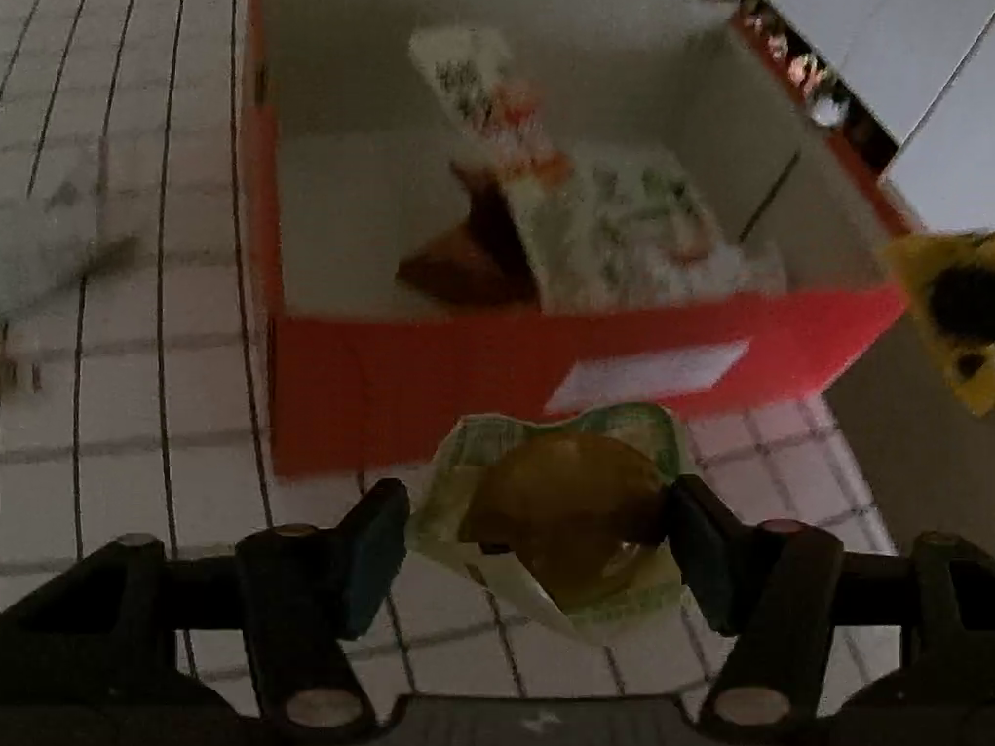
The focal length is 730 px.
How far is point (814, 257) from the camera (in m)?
0.36
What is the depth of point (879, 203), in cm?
32.2
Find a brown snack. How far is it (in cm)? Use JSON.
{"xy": [571, 503], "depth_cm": 13.5}
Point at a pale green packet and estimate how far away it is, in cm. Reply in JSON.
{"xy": [462, 463], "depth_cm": 14.7}
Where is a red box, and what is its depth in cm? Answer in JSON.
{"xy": [343, 133], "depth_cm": 38.8}
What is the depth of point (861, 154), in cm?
206.5
